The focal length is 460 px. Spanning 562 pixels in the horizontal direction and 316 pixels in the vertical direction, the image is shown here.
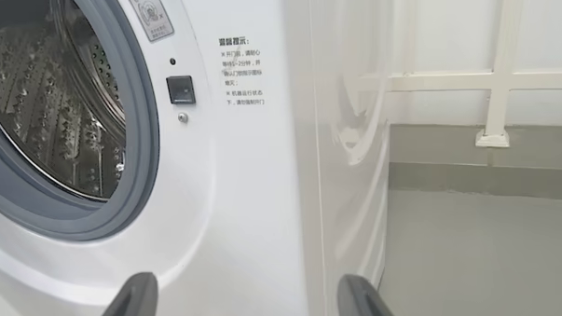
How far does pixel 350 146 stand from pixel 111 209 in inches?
9.86

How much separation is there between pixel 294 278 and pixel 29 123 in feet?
1.364

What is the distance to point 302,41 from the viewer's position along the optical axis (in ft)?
1.079

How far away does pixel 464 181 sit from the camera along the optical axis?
1091 mm

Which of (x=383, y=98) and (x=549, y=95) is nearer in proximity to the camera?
(x=383, y=98)

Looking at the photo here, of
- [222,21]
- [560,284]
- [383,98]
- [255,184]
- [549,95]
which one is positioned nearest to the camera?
[222,21]

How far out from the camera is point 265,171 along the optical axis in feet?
1.138

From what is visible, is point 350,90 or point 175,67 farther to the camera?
point 350,90

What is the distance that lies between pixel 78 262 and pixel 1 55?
0.279 metres

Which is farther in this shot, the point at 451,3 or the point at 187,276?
the point at 451,3

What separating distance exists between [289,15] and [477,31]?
877 millimetres

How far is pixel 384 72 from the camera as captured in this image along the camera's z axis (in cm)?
61.7

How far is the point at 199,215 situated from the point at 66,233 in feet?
0.626

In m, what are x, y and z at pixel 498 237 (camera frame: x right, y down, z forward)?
(0.420, 0.157, 0.924)

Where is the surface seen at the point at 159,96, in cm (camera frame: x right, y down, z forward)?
(-9.8, -4.9, 37.1)

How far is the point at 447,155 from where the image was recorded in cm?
111.2

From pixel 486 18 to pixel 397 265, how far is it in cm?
56.3

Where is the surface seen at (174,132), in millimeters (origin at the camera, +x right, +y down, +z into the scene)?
(-88, -20, 381)

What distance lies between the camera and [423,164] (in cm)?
109.9

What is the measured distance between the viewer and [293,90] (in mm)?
321

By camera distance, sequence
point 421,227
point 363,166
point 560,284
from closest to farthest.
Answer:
1. point 363,166
2. point 560,284
3. point 421,227

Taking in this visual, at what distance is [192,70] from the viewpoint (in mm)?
348

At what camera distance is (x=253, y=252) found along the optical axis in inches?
15.12
